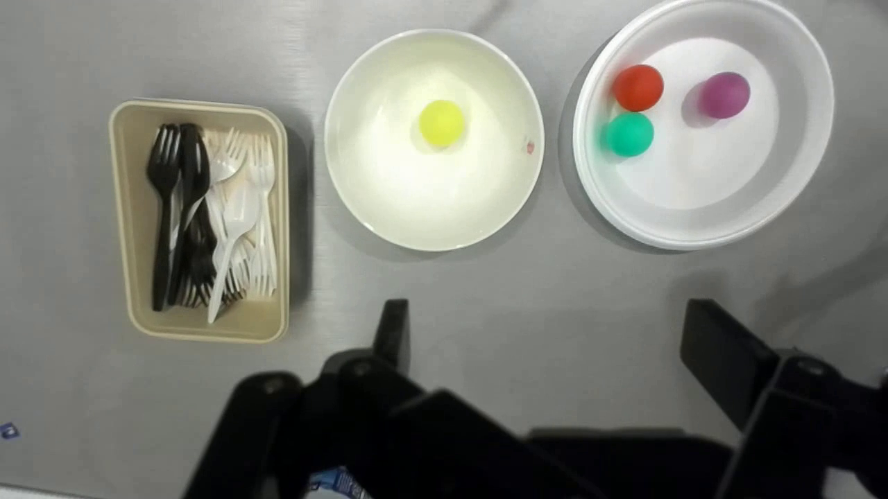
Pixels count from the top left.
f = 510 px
Question: With x set to the orange ball at (636, 89)'s center column, would img[:, x:] contain the yellow ball at (442, 123)'s center?
Answer: No

Question: Could the robot's hand more easily wrap fully around the white bowl at (433, 196) than around the green ball at (630, 129)?
Answer: No

Question: Which of the green ball at (630, 129) or the white bowl at (433, 196) would need the larger backdrop to be photographed in full?
Answer: The white bowl

Question: If we want the yellow ball at (442, 123) and the orange ball at (636, 89) less likely to touch, which way should the yellow ball at (442, 123) be nudged sideways in the picture, right or left?
Answer: Left

